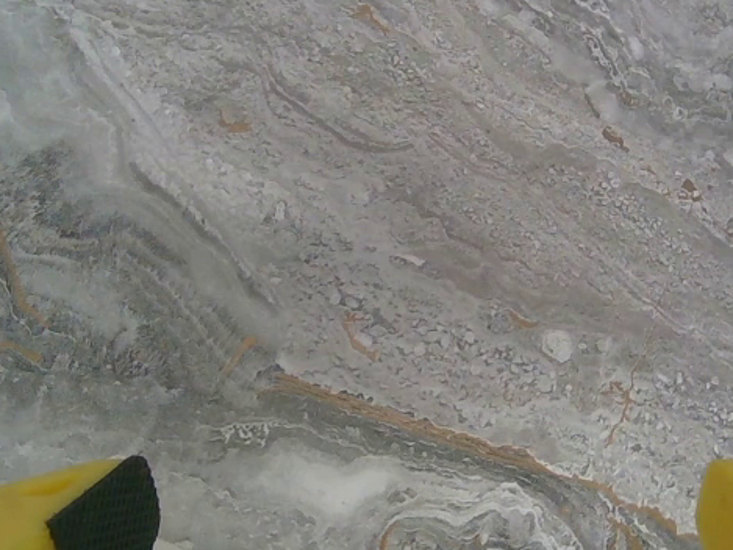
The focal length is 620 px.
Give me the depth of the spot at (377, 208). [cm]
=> roughly 19.0cm
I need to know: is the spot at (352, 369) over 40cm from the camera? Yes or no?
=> no
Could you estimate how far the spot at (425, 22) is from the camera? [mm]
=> roughly 214mm
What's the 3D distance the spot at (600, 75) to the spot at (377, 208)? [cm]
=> roughly 10.6cm
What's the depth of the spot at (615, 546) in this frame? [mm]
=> roughly 174mm
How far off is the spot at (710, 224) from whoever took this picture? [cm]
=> roughly 21.4cm
